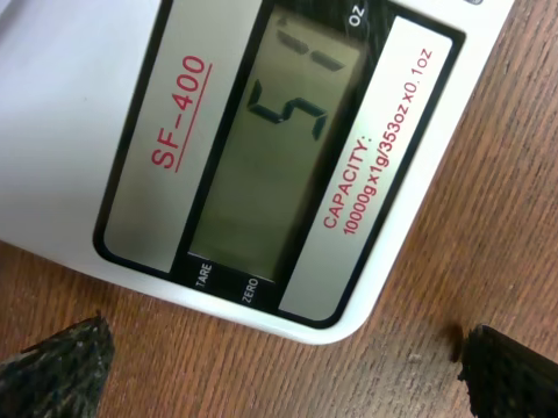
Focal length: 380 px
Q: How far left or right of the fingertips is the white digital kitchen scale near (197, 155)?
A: About 1.8cm to the left, I think.
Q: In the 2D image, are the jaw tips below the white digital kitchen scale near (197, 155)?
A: Yes.
